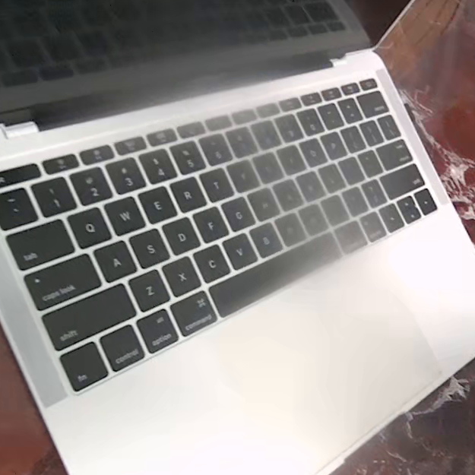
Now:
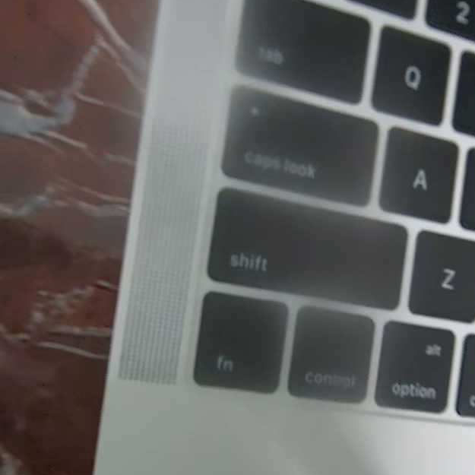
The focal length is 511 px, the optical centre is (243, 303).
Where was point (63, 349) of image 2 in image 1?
out of view
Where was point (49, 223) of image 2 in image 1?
out of view
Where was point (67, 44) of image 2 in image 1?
out of view
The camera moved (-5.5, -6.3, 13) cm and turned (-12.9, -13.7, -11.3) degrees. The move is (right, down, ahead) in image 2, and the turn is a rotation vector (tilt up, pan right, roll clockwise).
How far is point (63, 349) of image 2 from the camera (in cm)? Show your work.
In image 1: out of view, so can't triangulate
Depth by eye ~ 9.8 cm
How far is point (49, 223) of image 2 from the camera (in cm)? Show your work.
In image 1: out of view, so can't triangulate
Depth by eye ~ 9.7 cm
